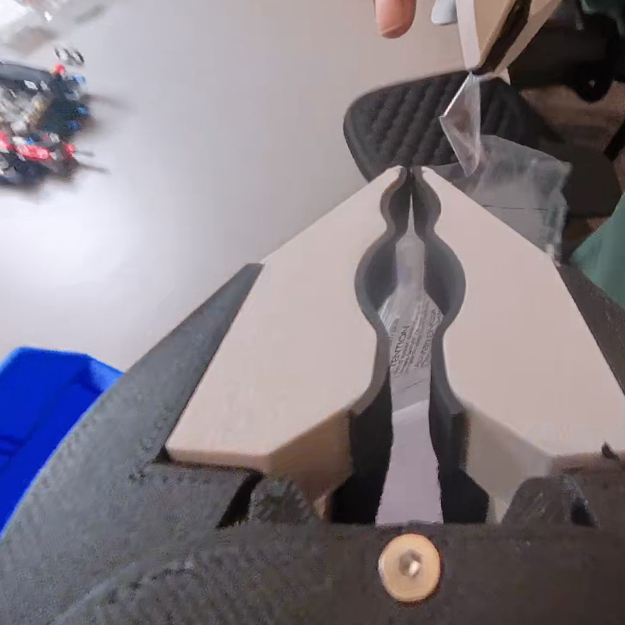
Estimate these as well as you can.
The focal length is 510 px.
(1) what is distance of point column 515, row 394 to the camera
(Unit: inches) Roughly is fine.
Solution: 3
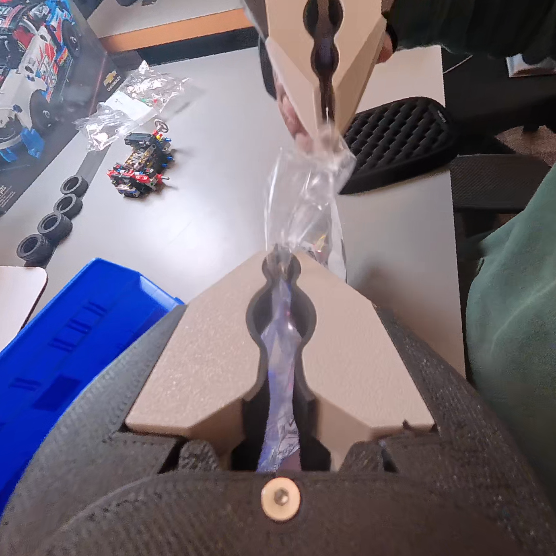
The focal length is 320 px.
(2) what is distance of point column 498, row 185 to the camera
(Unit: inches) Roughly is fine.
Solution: 17
